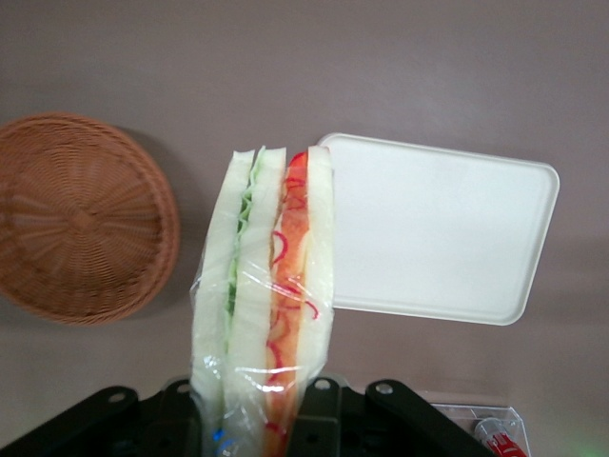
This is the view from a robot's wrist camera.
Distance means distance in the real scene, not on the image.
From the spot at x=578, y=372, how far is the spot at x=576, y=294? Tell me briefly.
About 0.148 m apart.

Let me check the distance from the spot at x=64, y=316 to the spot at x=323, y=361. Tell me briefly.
~0.566 m

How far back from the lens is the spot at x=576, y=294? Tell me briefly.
Somewhere near 0.609 m.

